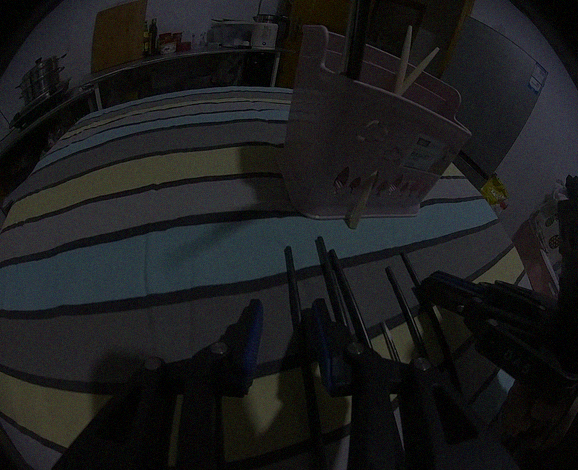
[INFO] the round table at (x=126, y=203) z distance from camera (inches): 5.7
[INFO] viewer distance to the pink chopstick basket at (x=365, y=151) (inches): 5.2
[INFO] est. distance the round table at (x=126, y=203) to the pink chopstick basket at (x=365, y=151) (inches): 7.3
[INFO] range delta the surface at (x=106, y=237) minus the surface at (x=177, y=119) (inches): -4.2
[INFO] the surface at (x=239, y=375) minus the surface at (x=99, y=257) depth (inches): -1.9
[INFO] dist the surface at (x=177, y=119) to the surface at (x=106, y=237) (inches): 7.7
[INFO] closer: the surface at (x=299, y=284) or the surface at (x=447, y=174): surface at (x=299, y=284)
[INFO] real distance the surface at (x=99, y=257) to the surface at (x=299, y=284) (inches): 5.6
